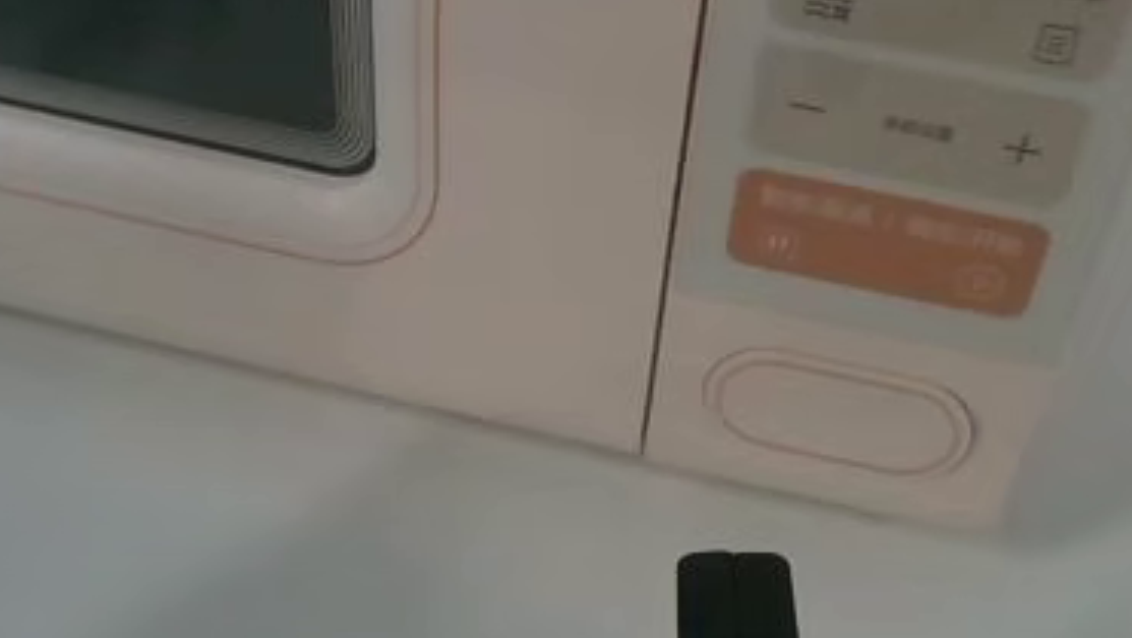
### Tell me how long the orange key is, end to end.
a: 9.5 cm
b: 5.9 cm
b

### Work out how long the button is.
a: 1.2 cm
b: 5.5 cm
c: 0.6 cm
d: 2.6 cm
b

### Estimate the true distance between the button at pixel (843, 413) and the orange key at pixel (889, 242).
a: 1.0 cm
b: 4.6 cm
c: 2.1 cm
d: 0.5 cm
b

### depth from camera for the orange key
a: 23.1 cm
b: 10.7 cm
a

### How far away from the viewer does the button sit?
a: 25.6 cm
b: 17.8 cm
a

